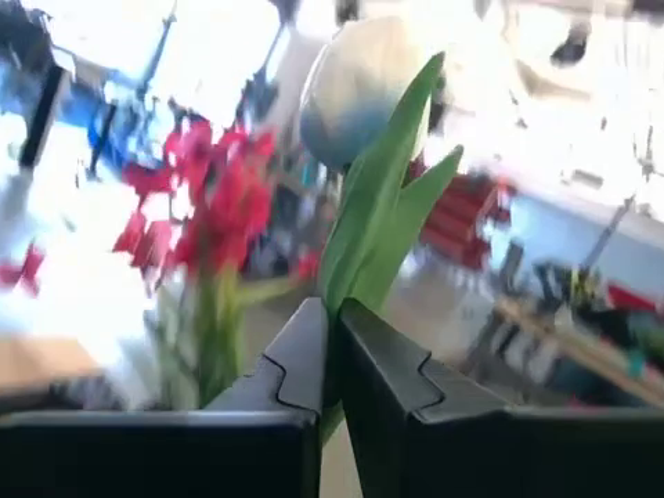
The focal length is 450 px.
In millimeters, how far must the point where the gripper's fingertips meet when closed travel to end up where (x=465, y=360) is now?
2712

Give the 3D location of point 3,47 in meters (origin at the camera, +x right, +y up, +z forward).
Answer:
(-2.177, 1.335, 2.764)

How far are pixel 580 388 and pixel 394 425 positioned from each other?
11.160ft

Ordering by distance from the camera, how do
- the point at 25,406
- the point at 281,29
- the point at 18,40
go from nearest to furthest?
the point at 25,406
the point at 18,40
the point at 281,29

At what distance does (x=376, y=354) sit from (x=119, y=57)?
12.773ft

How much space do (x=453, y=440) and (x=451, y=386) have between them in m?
0.017

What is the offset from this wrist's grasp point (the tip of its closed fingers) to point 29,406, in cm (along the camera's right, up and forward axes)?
(-28.1, -12.8, 28.1)

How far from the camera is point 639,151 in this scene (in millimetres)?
4161

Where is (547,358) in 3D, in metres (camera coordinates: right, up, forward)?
(1.413, -0.726, 3.079)

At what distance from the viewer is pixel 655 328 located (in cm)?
252.3

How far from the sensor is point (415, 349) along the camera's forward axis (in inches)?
3.07

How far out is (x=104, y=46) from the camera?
3206 mm

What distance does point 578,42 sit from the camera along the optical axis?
150.48 inches

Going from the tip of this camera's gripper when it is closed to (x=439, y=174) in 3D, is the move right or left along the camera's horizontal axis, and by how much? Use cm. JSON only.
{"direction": "right", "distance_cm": 2.7}

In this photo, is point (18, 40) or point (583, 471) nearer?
point (583, 471)

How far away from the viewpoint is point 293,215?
3.418 meters

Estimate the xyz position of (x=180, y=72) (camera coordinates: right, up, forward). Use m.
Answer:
(-1.221, 1.420, 3.498)

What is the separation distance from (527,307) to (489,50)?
287.0cm

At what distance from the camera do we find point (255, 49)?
364.9cm

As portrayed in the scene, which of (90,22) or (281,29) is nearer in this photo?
(90,22)

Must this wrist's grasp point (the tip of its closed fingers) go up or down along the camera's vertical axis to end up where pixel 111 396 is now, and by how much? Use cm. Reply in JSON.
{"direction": "down", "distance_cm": 13.5}

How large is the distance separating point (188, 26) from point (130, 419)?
401.7 cm

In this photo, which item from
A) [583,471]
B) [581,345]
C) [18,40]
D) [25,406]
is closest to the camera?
[583,471]

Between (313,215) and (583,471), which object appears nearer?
(583,471)

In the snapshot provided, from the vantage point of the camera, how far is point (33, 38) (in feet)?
9.355

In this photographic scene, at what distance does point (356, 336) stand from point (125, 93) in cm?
379.8

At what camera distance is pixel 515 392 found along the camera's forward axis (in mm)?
2480
